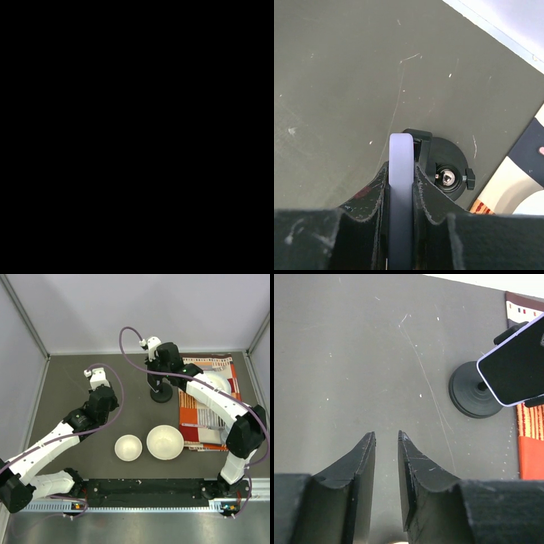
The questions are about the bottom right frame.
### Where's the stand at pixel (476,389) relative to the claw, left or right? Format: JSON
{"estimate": "right"}

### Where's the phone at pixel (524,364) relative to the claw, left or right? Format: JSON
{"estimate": "right"}

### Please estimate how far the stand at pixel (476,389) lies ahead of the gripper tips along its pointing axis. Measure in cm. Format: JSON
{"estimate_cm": 21.9}

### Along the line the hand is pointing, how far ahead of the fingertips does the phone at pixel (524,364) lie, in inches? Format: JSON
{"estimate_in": 4.4}

